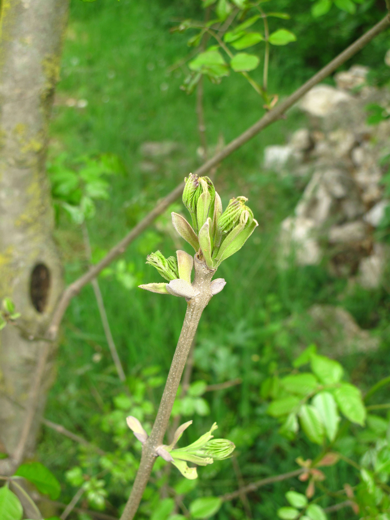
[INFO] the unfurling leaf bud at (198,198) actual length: 29 mm
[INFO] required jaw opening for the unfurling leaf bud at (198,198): 16 mm
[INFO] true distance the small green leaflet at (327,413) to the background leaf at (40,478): 241 mm
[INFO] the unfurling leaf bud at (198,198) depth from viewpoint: 261 mm
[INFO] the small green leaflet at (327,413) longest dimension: 44 mm
